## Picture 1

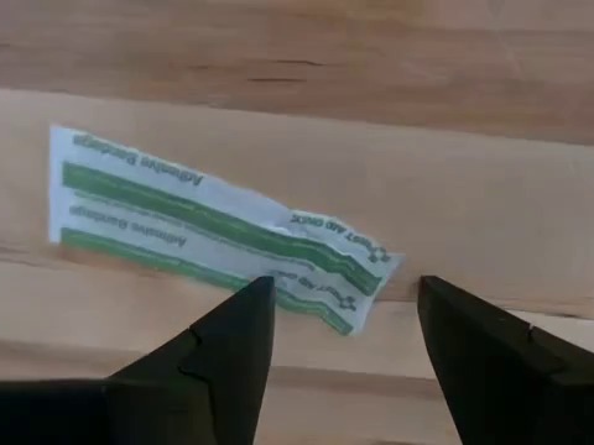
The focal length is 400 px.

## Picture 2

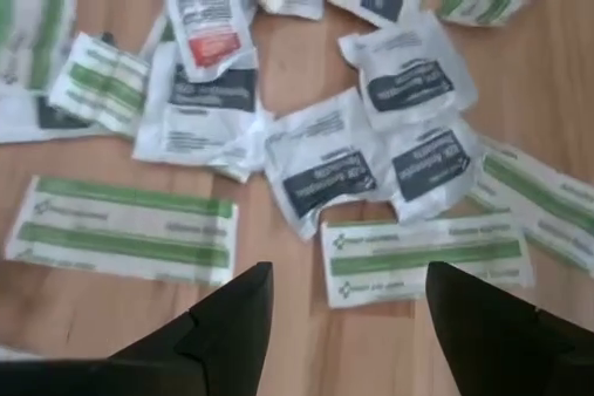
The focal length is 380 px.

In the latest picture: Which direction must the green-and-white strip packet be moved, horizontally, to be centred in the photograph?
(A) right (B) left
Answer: (A) right
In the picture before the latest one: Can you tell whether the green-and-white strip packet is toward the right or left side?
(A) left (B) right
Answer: (A) left
